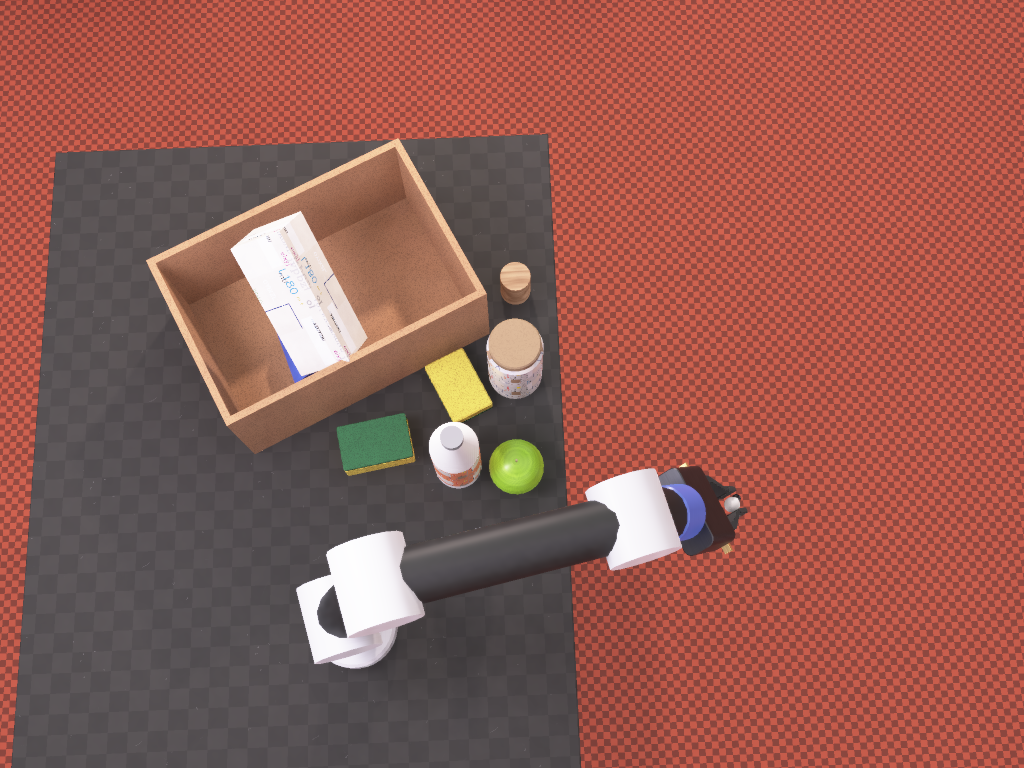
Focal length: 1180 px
<question>Let me know the depth of the jar @ column 515, row 358. Round it.</question>
<answer>5 ft</answer>
<question>Now find how far the cylinder @ column 515, row 283 is from the bottle @ column 455, row 454. Round it.</question>
<answer>1 ft</answer>
<question>In three-dimensional space, how far apart are pixel column 706, row 340 and the jar @ column 515, row 358? Round it.</question>
<answer>4 ft</answer>
<question>From where this photo was taken, how far away is the cylinder @ column 515, row 283? Round it.</question>
<answer>6 ft</answer>
<question>Give the depth of pixel column 261, row 269 relative to the camera. Round it.</question>
<answer>5 ft</answer>
<question>Please estimate how far the sponge @ column 375, row 444 lies from pixel column 832, row 551. Round it.</question>
<answer>4 ft</answer>
